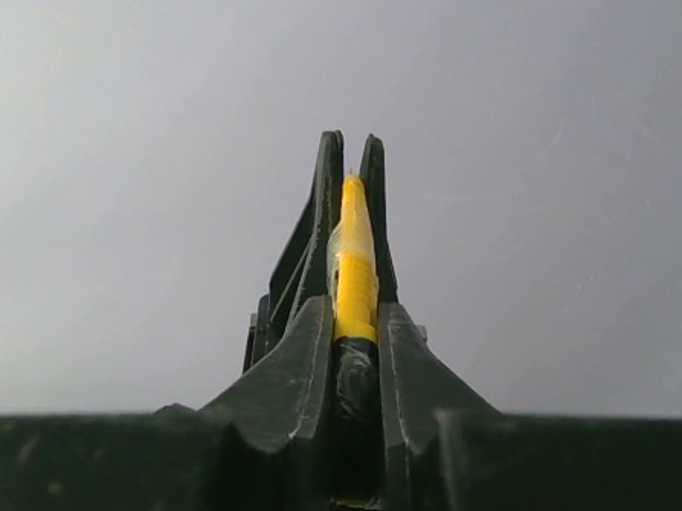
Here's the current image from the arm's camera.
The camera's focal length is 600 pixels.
Relative to the camera, the spot at <366, 276> sits at a depth of 15.0 cm.
Of the spot at <534, 444> and the spot at <679, 191>, the one nearer the lens is the spot at <534, 444>.
The camera depth at the spot at <84, 234> is 68.2 cm.
As far as I can tell, the spot at <665, 296> is 68.7 cm from the camera.
